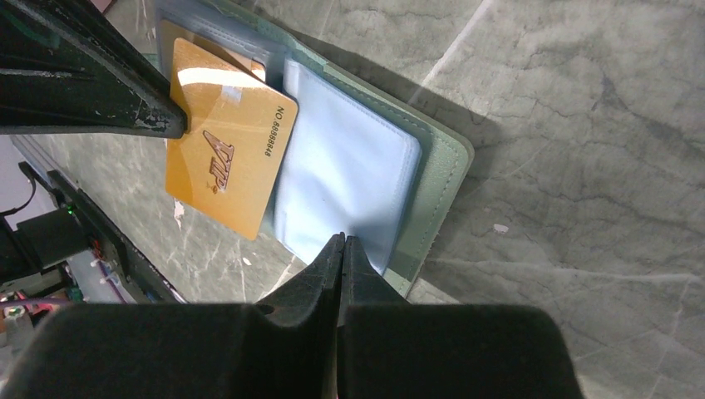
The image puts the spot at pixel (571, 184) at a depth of 9.6 cm.
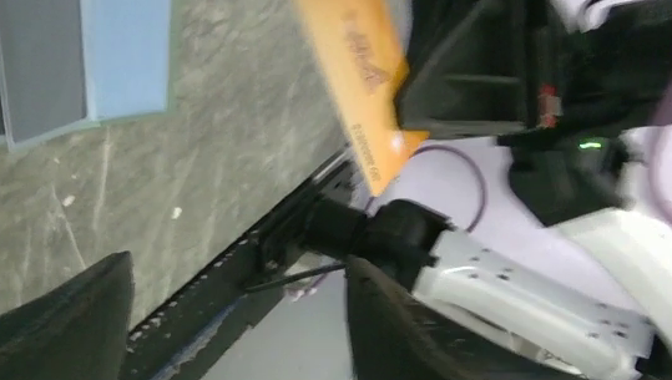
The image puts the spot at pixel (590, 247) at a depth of 41.4 cm.
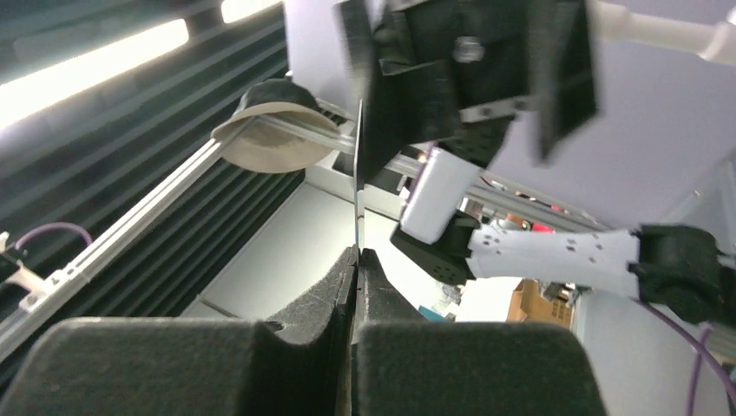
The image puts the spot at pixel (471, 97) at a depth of 24.5 cm.
